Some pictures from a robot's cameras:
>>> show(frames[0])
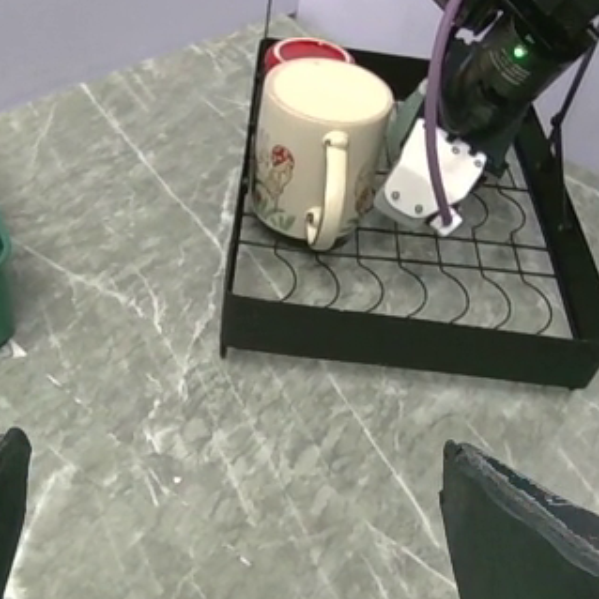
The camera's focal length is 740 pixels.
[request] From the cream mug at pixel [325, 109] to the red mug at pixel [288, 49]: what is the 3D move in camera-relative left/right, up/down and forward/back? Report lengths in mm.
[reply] 24 millimeters left, 90 millimeters up, 103 millimeters forward
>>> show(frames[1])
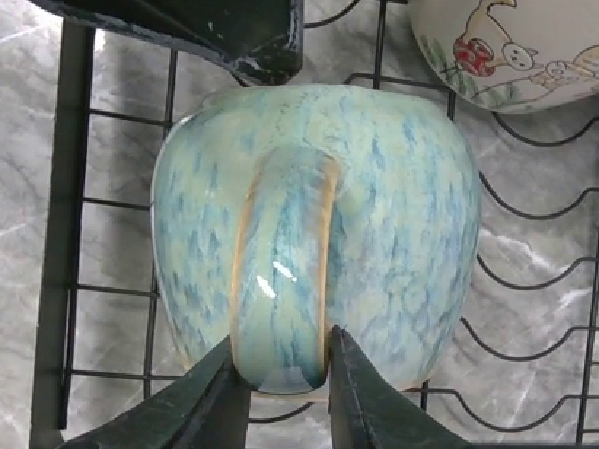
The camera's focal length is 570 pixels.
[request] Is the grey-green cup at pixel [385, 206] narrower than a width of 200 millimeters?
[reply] Yes
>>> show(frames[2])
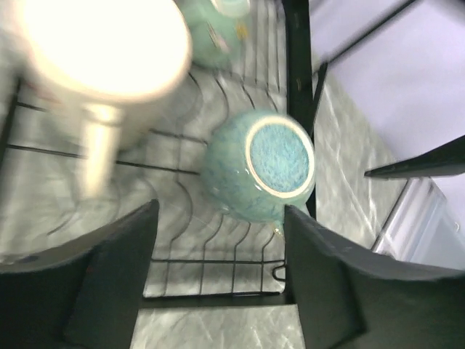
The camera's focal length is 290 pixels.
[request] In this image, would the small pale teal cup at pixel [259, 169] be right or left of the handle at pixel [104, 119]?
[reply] Right
